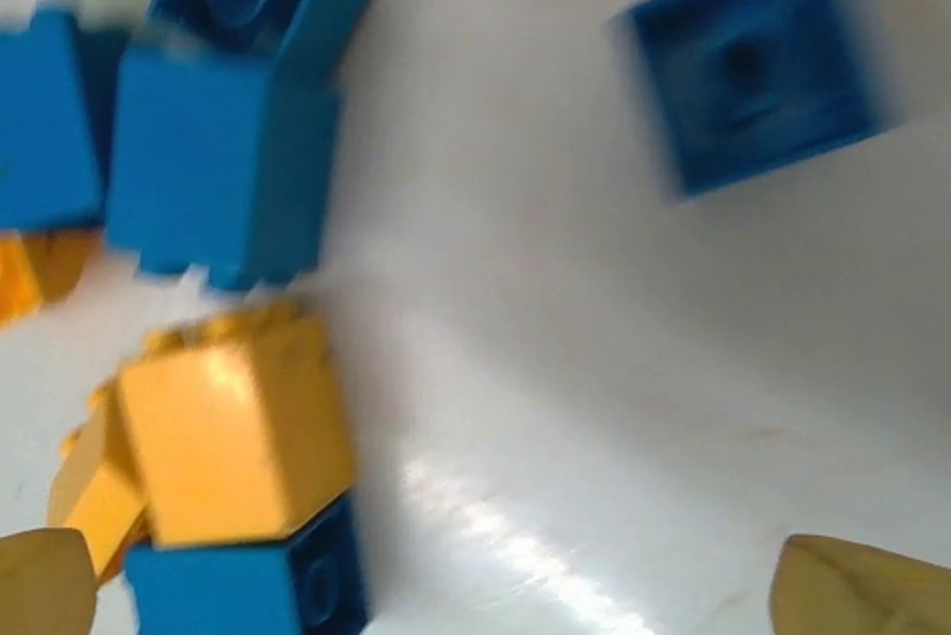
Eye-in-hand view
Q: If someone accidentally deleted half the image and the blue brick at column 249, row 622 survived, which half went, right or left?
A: right
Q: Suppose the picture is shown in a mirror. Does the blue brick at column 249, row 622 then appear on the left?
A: no
